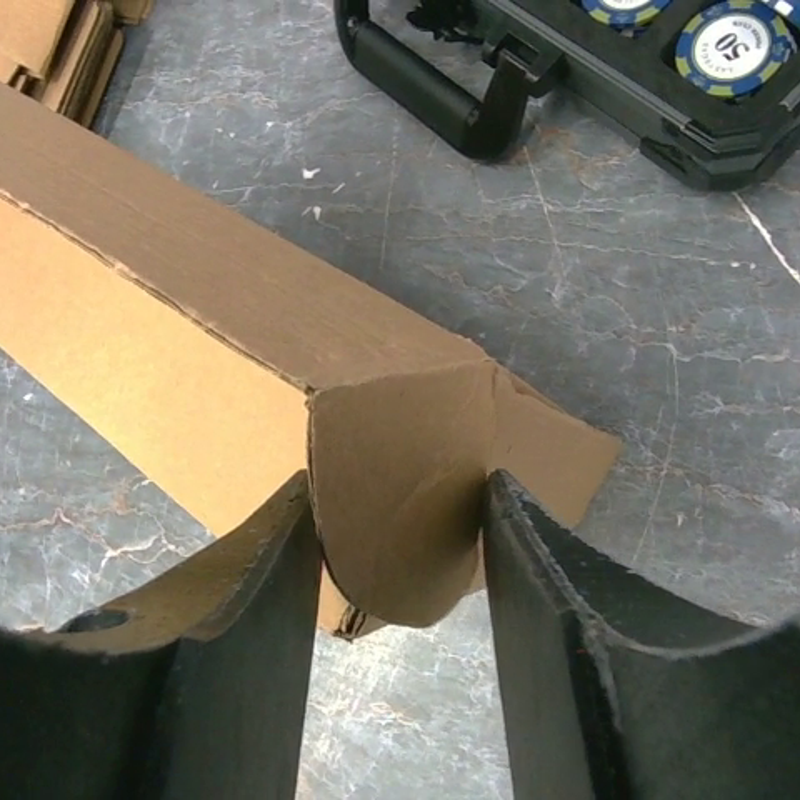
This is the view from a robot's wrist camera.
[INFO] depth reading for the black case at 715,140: 26.6 cm.
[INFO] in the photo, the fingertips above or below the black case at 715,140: Below.
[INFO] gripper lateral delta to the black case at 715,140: Right: 11.5 cm.
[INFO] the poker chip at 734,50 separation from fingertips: 23.2 cm.
